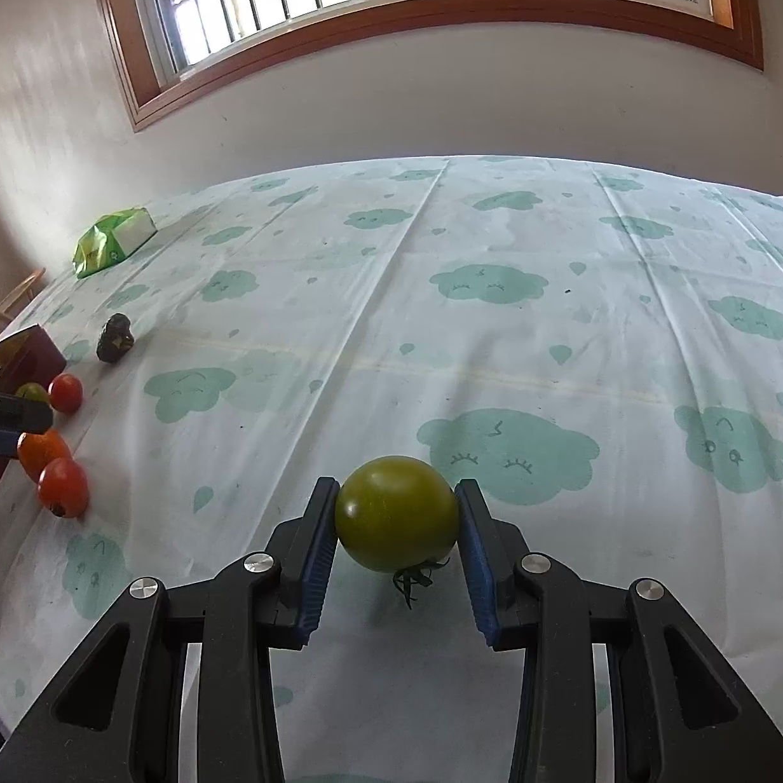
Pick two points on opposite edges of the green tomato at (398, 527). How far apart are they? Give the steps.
True size ≈ 3.2 cm
Endpoints: (380, 457), (409, 567)
Size in pixels = √((409 − 380)² + (567 − 457)²) = 114 px
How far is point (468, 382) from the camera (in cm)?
17.9
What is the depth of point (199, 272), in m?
0.335
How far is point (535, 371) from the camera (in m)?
0.177
